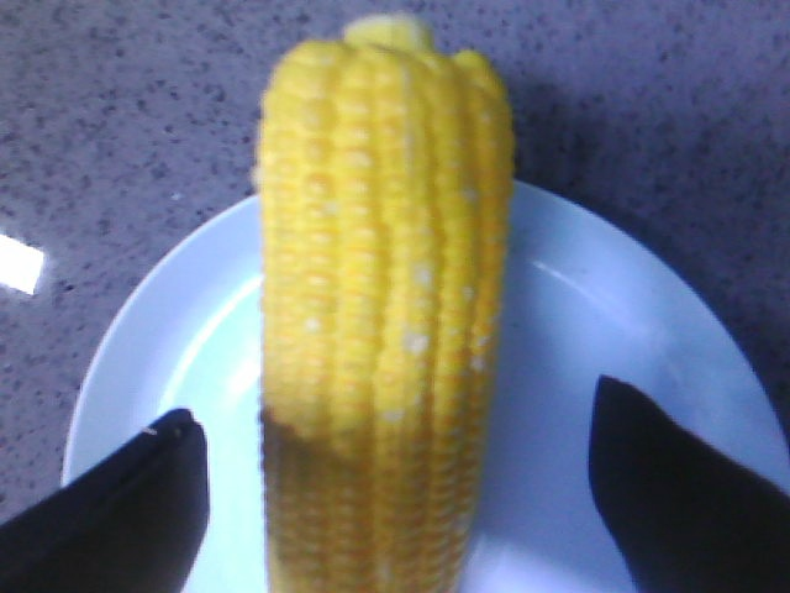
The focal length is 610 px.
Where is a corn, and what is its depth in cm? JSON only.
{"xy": [385, 176], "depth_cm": 10.1}
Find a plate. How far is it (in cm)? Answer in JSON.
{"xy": [594, 308], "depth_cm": 15.3}
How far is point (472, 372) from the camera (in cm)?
11.3
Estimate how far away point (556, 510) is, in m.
0.157
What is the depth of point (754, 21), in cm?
15.3
